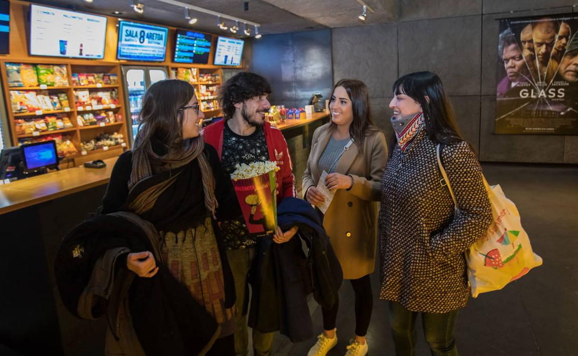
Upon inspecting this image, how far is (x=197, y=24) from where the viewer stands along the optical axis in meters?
7.66

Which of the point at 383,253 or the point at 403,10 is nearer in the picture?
the point at 383,253

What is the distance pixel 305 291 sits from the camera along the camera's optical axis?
6.40ft

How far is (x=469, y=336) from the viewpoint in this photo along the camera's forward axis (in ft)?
8.99

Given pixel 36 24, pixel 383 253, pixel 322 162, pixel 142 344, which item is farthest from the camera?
pixel 36 24

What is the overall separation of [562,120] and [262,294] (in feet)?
23.9

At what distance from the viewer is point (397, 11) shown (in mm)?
7826

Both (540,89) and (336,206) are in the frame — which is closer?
(336,206)

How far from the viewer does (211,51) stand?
28.3 feet

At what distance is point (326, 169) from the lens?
8.00ft

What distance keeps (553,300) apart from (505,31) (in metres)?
5.62

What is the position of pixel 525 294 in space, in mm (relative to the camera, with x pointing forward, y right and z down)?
(3240, 1794, 883)

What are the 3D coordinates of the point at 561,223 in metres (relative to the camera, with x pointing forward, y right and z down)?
(4.69, 2.99, 0.50)

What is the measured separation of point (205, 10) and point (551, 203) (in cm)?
550

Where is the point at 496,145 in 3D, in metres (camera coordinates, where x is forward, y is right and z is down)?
(7.78, 3.80, -0.60)

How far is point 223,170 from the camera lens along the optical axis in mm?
2054

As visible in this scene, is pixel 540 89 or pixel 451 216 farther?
pixel 540 89

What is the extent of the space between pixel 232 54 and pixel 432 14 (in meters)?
4.12

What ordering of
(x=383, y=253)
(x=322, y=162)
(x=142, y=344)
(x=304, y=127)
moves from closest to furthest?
(x=142, y=344) → (x=383, y=253) → (x=322, y=162) → (x=304, y=127)

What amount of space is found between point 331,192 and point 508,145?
668 centimetres

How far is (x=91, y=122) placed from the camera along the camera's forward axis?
6.25 m

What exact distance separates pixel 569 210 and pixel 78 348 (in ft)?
17.5

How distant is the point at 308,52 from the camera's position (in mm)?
8923
